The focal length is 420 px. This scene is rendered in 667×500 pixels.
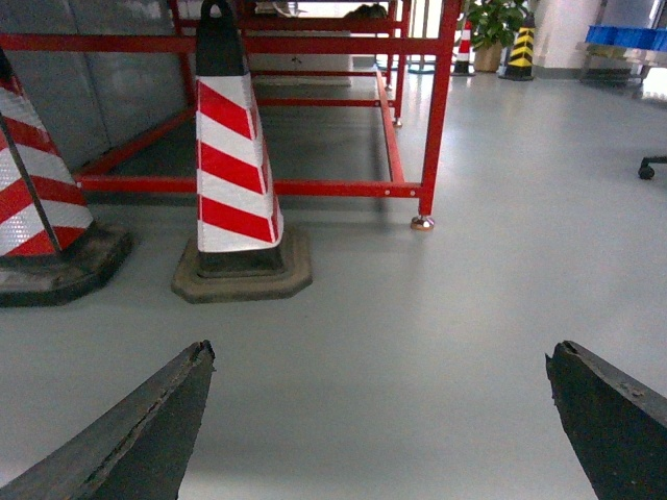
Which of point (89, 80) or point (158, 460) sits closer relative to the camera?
point (158, 460)

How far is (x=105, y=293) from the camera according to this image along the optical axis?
3.599 ft

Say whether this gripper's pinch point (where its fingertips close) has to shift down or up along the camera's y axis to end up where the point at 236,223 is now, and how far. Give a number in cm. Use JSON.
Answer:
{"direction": "up", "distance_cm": 11.4}

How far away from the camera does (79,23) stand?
5.465 feet

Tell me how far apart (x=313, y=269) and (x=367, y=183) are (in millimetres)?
366

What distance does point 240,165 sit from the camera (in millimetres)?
999

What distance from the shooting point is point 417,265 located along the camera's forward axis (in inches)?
48.46

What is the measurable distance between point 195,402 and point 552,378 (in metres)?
0.08

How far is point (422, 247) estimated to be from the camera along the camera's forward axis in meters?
1.32

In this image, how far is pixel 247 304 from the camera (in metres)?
1.06

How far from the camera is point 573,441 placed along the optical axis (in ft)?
0.30

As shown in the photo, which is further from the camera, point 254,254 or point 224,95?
point 254,254

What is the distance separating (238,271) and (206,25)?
57.8cm

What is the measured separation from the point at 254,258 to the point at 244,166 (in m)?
0.24

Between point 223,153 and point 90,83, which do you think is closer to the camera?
point 223,153

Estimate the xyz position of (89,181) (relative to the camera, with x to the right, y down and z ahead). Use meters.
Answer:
(-0.847, -0.264, 1.402)

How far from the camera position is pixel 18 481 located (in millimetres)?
62

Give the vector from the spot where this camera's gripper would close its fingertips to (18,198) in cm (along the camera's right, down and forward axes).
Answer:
(-77.4, -16.9, 88.5)

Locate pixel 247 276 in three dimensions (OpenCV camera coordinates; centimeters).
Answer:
(-24.5, 4.5, 110.5)

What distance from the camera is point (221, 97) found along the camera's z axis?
93.3 cm

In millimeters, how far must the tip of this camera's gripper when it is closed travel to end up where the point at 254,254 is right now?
1023

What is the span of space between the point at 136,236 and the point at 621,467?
4.876 feet

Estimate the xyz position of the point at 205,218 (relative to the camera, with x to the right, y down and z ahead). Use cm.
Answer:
(-33.5, -10.3, 104.1)

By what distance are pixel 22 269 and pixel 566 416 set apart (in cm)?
129.1

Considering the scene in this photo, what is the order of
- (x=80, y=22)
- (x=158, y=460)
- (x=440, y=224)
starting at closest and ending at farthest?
1. (x=158, y=460)
2. (x=440, y=224)
3. (x=80, y=22)

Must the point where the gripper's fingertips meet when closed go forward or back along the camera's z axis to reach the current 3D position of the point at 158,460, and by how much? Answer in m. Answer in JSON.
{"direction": "back", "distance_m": 0.022}

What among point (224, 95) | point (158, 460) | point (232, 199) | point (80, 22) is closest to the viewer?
point (158, 460)
